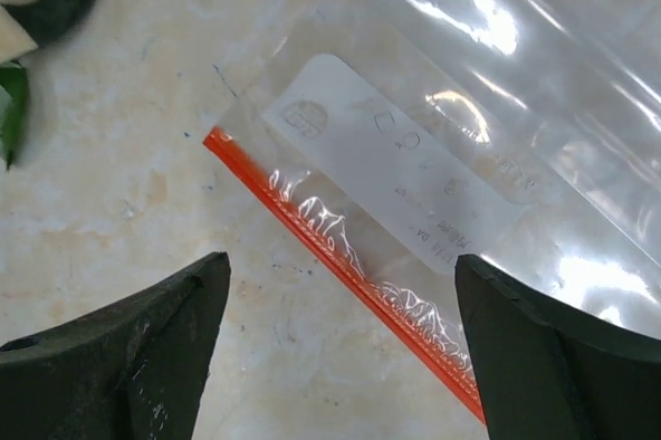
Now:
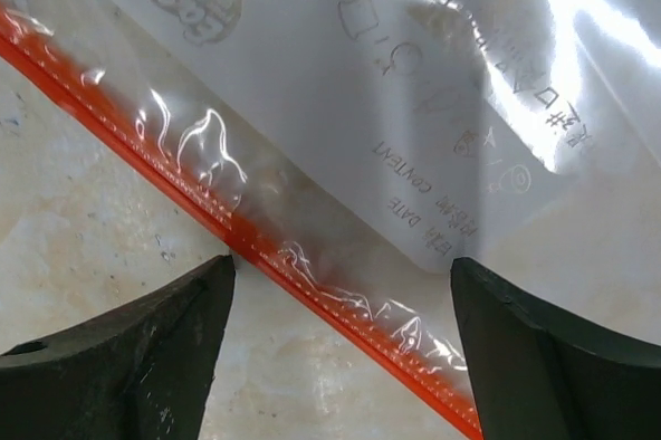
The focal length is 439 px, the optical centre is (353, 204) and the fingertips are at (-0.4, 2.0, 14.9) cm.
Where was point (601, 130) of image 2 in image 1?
[535, 176]
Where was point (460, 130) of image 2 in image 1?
[447, 178]
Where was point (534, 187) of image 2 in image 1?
[500, 213]
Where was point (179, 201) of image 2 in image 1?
[287, 225]
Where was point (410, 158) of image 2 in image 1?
[418, 195]
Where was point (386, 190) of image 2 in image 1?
[406, 216]
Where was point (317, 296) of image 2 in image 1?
[366, 289]
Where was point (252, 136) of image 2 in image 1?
[331, 186]
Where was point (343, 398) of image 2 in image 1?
[388, 388]
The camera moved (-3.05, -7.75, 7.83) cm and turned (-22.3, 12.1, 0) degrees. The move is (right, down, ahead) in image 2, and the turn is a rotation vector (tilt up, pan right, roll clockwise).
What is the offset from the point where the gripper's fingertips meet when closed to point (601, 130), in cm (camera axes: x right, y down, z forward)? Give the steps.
Match in image 1: (535, 176)
Lens distortion: small
With the camera's turn undone = (535, 176) rotated by (22.3, -12.1, 0) degrees = (446, -2)
Shift in x = 446 - 601 = -155 px
Pixels from centre = 446 - 353 = 93 px
Depth = (focal length × move right - pixels from centre × move ahead) / shift = (439 × (-3.05) - 93 × 7.83) / (-155) = (-1338.95 - 728.19) / (-155) = -2067.14 / (-155) = 13.3 cm
Right of the camera = (x - centre x) × depth / focal length = (601 - 353) × 13.3 / 439 = 7.5 cm
Down from the camera = (y - centre y) × depth / focal length = (130 - 204) × 13.3 / 439 = -2.2 cm
Offset = (right, down, depth) - fingertips = (7.5, -2.2, 13.3) - (-0.4, 2.0, 14.9) = (7.9, -4.2, -1.6) cm
Would closing now pinch that exact spot? no
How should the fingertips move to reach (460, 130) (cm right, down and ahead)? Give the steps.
Match in image 1: (447, 178)
Lens distortion: small
With the camera's turn undone = (447, 178) rotated by (22.3, -12.1, 0) degrees = (357, -5)
Shift in y = -5 - 130 = -135 px
Pixels from centre = -5 - 204 = -209 px
Depth = (focal length × move down - pixels from centre × move ahead) / shift = (439 × (-7.75) - (-209) × 7.83) / (-135) = (-3402.25 - (-1636.47)) / (-135) = -1765.78 / (-135) = 13.1 cm
Right of the camera = (x - centre x) × depth / focal length = (460 - 353) × 13.1 / 439 = 3.2 cm
Down from the camera = (y - centre y) × depth / focal length = (130 - 204) × 13.1 / 439 = -2.2 cm
Offset = (right, down, depth) - fingertips = (3.2, -2.2, 13.1) - (-0.4, 2.0, 14.9) = (3.6, -4.2, -1.8) cm
Would closing now pinch that exact spot? no
